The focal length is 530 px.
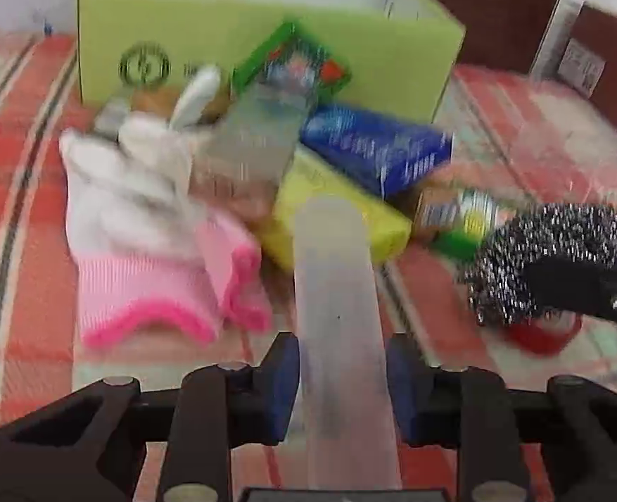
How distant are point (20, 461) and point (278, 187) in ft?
0.526

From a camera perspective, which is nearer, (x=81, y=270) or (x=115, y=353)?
(x=115, y=353)

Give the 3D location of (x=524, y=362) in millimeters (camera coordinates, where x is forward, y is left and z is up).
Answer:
(260, -115, -61)

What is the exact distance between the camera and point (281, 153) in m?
0.235

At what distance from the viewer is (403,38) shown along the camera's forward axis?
346 millimetres

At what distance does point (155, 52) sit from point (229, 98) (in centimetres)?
6.0

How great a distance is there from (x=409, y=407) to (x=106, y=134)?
0.831 ft

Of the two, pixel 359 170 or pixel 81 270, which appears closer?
pixel 81 270

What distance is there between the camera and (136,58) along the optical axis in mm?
319

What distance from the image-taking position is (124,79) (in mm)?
329

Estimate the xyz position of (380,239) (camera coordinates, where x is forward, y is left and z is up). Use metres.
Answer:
(0.248, -0.034, 0.005)

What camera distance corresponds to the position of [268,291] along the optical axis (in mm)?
258

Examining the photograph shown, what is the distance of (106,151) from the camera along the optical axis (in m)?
0.267

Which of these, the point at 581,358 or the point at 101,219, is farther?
the point at 581,358

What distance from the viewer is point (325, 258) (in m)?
0.163

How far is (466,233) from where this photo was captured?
302 millimetres

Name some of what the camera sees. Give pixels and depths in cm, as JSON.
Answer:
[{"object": "translucent white plastic bottle", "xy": [339, 340], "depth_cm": 14.5}, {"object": "open green box", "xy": [267, 30], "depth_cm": 32.4}, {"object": "red tape roll", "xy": [542, 336], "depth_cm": 26.1}]

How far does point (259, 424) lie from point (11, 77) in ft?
1.216
